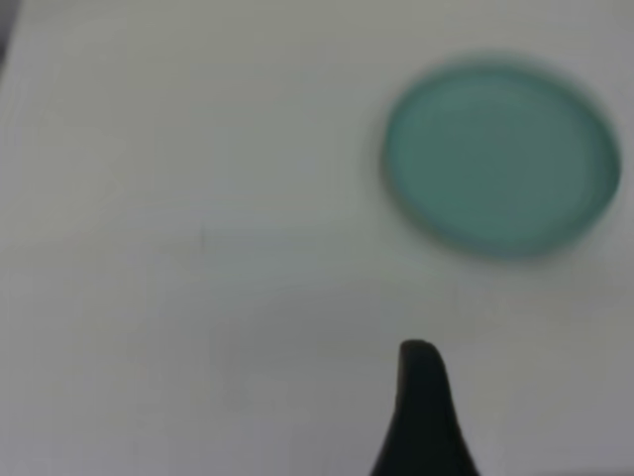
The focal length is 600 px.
how about the green plate at (501, 154), is it farther than 300mm from the camera
Answer yes or no. Yes
How far is the point at (146, 64) from where the picture was taken? Measure in mm. 589mm
Is the point at (339, 150) more distant from the camera than 400mm? Answer yes or no. Yes
Compared with the point at (244, 215), is the point at (337, 54) farther from the camera? Answer yes or no. Yes
depth of the point at (449, 142)
Measure in mm. 541mm
